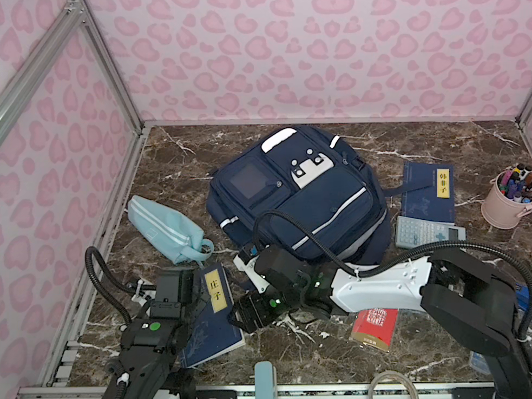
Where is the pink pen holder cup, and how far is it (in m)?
(514, 195), 0.903 m
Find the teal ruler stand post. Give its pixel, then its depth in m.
(266, 374), 0.740 m
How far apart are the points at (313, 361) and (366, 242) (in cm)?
26.7
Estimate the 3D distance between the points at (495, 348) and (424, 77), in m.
0.811
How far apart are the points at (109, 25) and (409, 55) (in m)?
0.779
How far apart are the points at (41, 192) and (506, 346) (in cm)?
90.2
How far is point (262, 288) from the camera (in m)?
0.769
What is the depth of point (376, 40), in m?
1.066
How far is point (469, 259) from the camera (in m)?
0.529
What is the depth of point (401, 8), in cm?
99.8
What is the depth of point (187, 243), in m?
0.937
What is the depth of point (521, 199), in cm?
91.5
